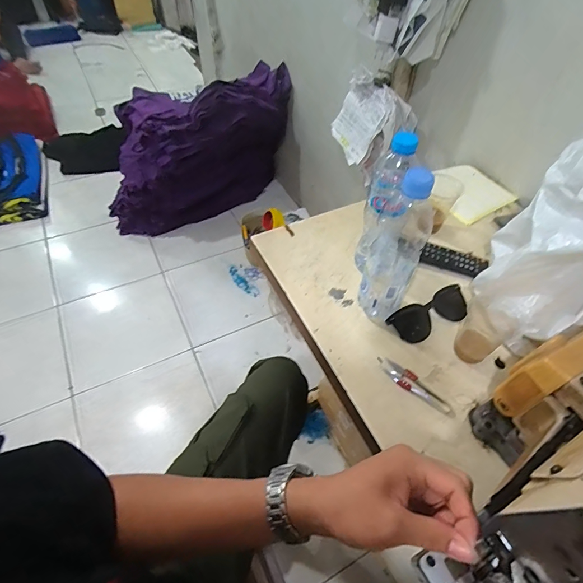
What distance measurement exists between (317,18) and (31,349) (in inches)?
61.77

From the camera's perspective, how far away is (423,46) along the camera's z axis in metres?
0.774

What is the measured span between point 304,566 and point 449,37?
50.99 inches

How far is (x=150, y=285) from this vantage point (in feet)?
4.783

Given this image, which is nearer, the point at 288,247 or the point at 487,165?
the point at 288,247

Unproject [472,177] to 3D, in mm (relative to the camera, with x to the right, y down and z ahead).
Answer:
(401, -253, 808)

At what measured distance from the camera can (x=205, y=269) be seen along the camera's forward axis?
1.522 meters

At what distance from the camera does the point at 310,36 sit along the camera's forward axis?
1.444 m

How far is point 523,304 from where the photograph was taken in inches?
19.46

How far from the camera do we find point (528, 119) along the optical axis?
0.720 m

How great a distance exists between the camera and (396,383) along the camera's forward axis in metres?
0.505

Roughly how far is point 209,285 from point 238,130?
23.80 inches

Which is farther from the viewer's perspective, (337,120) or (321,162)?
(321,162)

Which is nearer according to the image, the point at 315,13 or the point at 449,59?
the point at 449,59

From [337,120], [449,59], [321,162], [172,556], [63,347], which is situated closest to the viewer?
[172,556]

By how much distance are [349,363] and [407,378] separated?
0.269 ft

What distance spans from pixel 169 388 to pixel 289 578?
0.648 meters

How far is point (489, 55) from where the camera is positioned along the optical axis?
2.445 ft

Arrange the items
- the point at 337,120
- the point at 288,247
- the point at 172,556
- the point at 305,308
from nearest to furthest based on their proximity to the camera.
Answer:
1. the point at 172,556
2. the point at 305,308
3. the point at 288,247
4. the point at 337,120

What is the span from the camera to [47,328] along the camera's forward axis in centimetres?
131.3

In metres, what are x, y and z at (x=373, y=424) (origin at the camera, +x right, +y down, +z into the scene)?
(0.106, 0.171, 0.475)

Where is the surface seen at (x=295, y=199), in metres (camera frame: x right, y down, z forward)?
(0.023, -0.437, 1.761)

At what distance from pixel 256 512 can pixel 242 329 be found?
1053 mm
